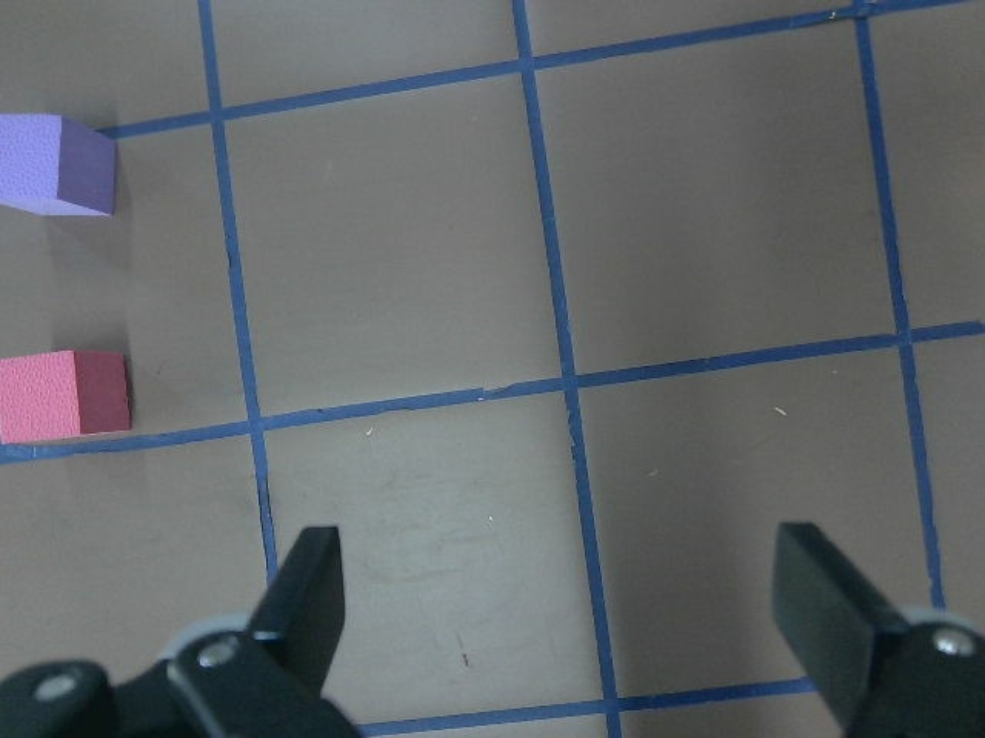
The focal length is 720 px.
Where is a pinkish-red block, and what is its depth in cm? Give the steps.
Pixel: (62, 395)
Edges: (60, 351), (66, 438)
Span in pixels = √((66 − 60)² + (438 − 351)²) = 87 px
Physical span ≈ 6.1 cm
Depth = focal length × physical span / span in pixels = 720 × 6.1 / 87 = 50.5 cm
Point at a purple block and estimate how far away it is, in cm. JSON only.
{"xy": [56, 163], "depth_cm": 49.5}
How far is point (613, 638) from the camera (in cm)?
52.4
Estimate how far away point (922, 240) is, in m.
0.511
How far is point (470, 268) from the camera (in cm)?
53.4
